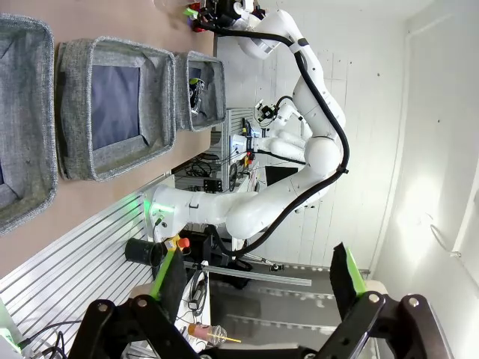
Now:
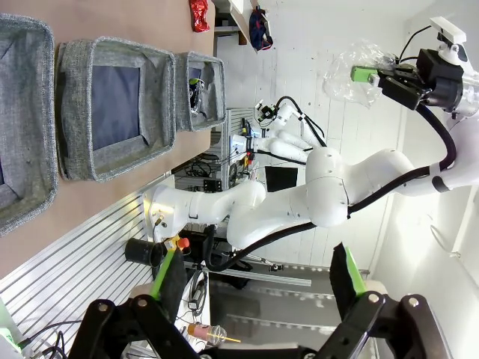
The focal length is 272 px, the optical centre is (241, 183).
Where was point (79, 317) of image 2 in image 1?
[79, 317]
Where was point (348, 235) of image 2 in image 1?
[348, 235]
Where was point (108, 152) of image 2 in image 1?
[107, 152]
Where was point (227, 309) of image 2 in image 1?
[228, 309]
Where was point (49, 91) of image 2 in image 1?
[48, 91]
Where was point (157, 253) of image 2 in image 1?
[157, 253]
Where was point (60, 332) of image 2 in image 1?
[60, 332]
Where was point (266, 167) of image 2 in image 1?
[266, 167]
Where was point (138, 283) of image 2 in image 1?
[138, 283]
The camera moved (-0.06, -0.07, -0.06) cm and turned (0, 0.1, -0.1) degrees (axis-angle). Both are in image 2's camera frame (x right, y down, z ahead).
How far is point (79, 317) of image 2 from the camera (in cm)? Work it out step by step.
In image 1: (79, 317)
Lens distortion: too large to triangulate
Estimated depth: about 57.2 cm
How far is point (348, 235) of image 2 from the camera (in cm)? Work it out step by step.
In image 1: (348, 235)
Lens distortion: too large to triangulate
Estimated depth: about 365.3 cm
